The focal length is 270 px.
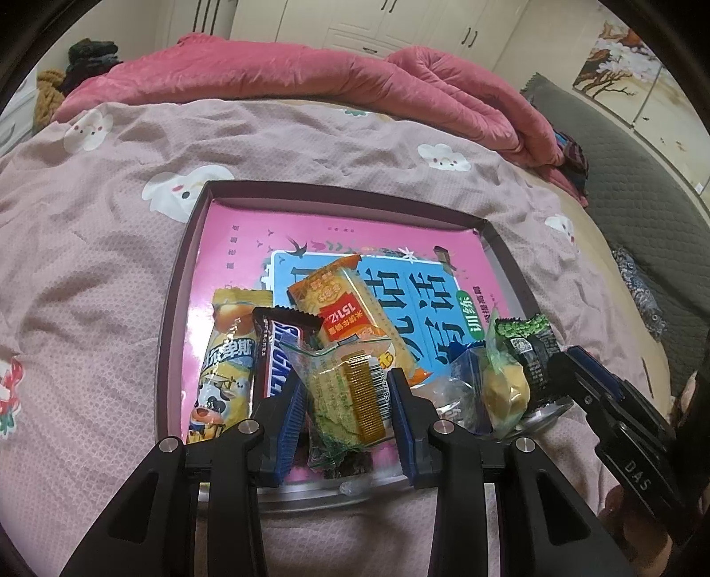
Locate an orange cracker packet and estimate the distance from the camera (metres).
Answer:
[342,298], 0.164 metres

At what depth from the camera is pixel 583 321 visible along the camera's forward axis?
0.937 feet

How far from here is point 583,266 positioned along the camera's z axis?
388 millimetres

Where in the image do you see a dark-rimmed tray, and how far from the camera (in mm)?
[178,311], 140 mm

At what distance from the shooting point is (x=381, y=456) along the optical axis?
131mm

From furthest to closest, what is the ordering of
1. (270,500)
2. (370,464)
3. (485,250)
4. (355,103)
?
1. (355,103)
2. (485,250)
3. (370,464)
4. (270,500)

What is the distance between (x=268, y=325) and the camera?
5.61 inches

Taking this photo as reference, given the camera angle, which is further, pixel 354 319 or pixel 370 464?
pixel 354 319

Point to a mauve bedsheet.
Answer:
(89,266)

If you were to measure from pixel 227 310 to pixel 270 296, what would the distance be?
0.111ft

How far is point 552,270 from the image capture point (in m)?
0.295

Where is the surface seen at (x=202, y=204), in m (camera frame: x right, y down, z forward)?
(-0.114, -0.077, 0.181)

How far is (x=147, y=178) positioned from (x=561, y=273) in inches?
20.88

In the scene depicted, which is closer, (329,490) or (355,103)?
(329,490)

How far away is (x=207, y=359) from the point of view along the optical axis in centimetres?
12.6

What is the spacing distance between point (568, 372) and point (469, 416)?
0.230ft

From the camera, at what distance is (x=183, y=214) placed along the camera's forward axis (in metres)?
0.187

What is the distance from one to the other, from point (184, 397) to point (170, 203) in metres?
0.166

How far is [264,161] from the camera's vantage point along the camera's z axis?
24.7 cm

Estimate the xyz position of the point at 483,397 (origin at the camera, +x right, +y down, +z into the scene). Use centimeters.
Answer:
(7.6, 5.3, 13.5)

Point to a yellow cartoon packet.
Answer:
(226, 355)
